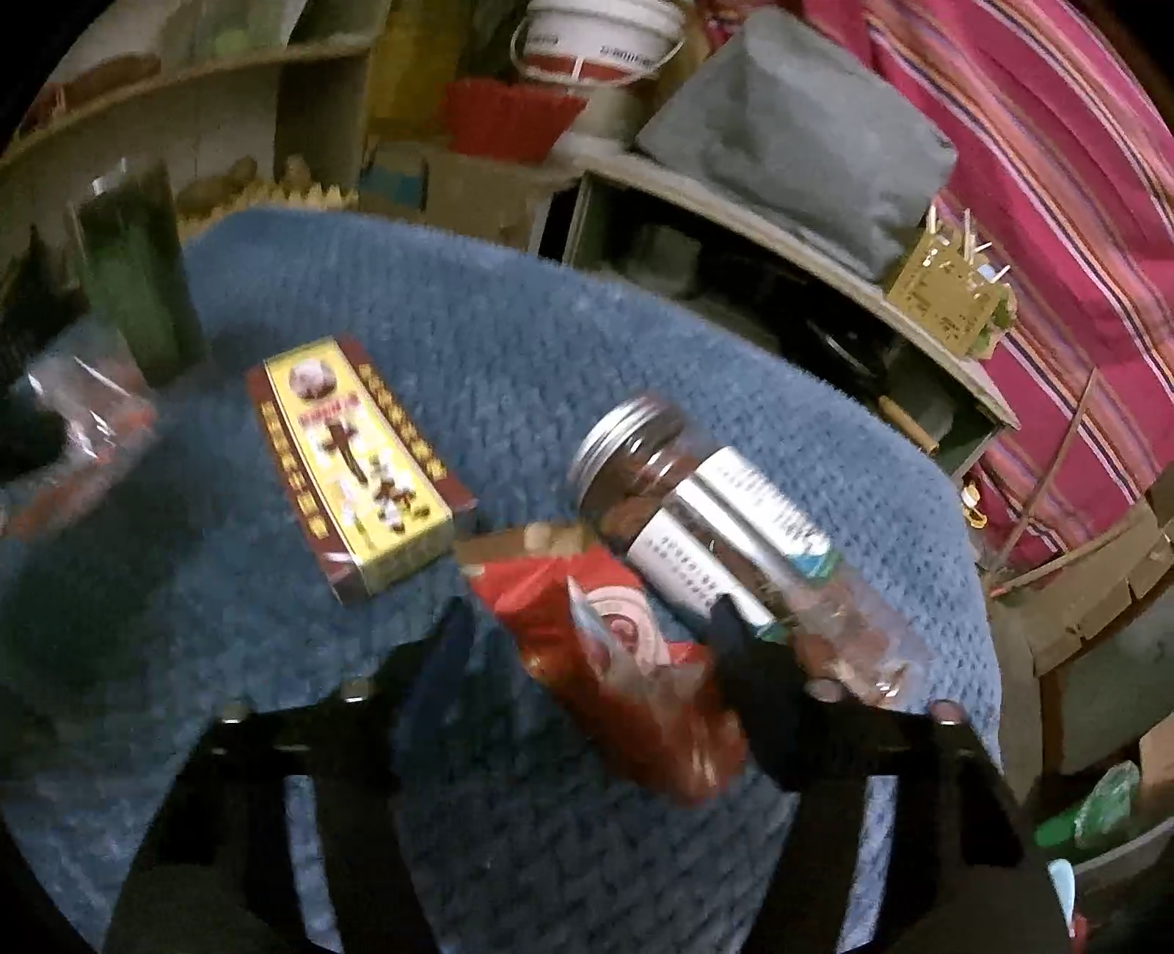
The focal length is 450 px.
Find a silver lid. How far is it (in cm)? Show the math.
Pixel: (621, 422)
Edges: (569, 485), (652, 396)
Apparent size = sqrt((652 - 569)^2 + (485 - 396)^2) = 122 px
Real size: about 4.5 cm
Depth = focal length * real size / apparent size = 450 * 4.5 / 122 = 16.6 cm
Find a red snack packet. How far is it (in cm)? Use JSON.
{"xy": [646, 697], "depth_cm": 9.5}
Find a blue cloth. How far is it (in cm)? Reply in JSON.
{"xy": [499, 332], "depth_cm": 24.2}
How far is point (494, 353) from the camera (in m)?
0.233
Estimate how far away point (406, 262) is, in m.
0.266
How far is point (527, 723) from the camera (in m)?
0.130
